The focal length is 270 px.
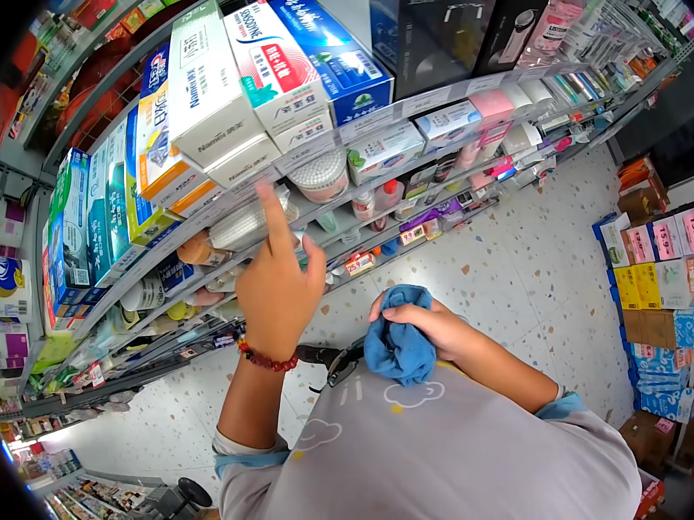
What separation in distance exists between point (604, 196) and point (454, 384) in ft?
6.86

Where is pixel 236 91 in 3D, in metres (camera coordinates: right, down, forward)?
(-0.071, -0.104, 0.132)

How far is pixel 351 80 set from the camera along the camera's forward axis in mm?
173

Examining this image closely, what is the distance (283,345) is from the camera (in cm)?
28.3

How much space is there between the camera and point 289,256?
10.45 inches

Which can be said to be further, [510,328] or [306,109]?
[510,328]

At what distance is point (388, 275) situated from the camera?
138.2cm

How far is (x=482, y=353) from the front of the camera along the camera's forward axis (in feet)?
0.95

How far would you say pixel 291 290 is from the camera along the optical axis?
11.00 inches

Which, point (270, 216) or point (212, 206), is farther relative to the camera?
point (270, 216)

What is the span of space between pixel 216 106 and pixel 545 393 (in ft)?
1.60

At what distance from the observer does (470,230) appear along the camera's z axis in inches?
53.64

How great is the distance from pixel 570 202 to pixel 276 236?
6.061ft

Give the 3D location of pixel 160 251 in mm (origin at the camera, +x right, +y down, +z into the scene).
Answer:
(-192, -8, 225)

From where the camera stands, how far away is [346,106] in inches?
7.35

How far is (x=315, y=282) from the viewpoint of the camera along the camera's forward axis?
30.0 cm

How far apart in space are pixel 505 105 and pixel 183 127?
40.4 cm

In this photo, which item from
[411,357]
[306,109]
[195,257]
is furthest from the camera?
[195,257]

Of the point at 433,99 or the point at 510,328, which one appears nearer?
the point at 433,99

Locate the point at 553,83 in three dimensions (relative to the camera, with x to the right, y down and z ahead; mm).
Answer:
(480, -423, 380)

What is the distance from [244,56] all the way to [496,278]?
150.2 centimetres

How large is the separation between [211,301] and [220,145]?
440mm

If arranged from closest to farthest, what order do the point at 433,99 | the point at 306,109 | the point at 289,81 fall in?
the point at 289,81 → the point at 306,109 → the point at 433,99
